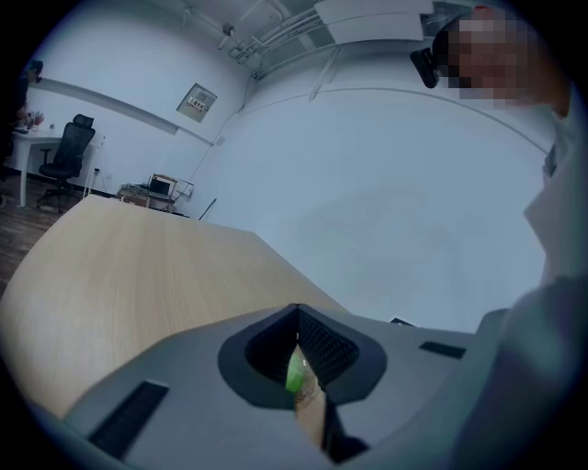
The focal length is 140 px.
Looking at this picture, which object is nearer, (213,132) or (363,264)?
(363,264)

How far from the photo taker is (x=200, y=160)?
2026mm

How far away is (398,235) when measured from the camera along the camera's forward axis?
54.5 cm

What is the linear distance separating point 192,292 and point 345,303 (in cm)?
65.0

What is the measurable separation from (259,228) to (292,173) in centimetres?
48.9

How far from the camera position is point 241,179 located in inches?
52.85

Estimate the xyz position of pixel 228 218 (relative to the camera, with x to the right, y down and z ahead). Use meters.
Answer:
(-0.673, -0.175, 1.352)

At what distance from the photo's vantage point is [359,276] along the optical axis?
2.030 ft

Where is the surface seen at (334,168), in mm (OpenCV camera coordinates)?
(253, -413, 779)

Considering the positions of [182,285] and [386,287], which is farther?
[386,287]

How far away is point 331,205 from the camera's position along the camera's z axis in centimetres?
76.0

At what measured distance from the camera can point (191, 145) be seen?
1.799 metres

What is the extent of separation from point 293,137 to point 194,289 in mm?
1250

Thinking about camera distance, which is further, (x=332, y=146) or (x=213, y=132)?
(x=213, y=132)

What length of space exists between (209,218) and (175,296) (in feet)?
5.310

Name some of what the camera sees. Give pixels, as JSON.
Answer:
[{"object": "cabbage", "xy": [295, 374]}]

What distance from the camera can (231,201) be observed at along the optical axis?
1.368m

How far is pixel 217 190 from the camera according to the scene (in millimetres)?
1617
